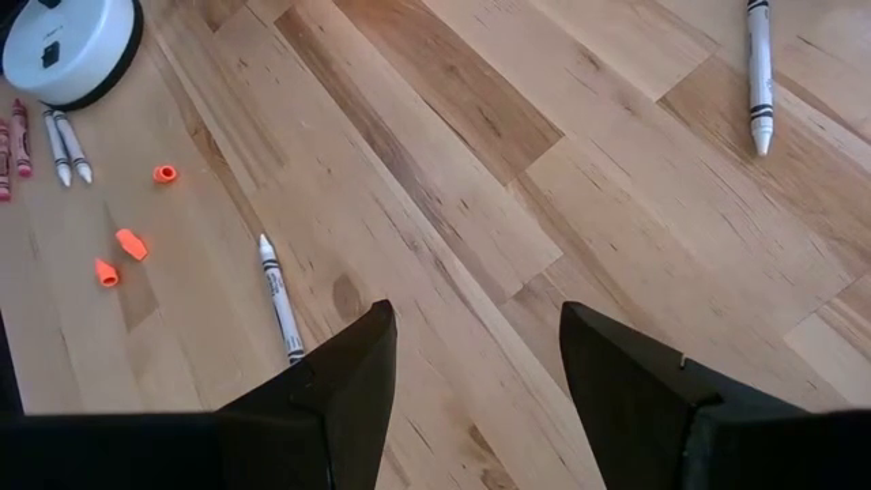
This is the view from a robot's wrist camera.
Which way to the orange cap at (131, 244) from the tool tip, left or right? Left.
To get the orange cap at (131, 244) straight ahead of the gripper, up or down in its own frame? Down.
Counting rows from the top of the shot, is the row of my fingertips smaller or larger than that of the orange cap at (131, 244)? Larger.
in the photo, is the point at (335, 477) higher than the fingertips No.
